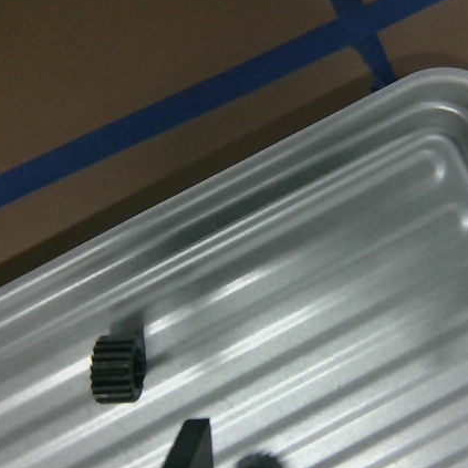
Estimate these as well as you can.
Is the gripper's fingertip position past the ribbed silver metal tray at (x=378, y=284) after moving 2 in forward? Yes or no? Yes.
Determine whether the ribbed silver metal tray at (x=378, y=284) is down or up from the small black toothed bearing gear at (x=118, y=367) in the image. Up.
In the picture, would the ribbed silver metal tray at (x=378, y=284) be moved right or left to get to the small black toothed bearing gear? Left.
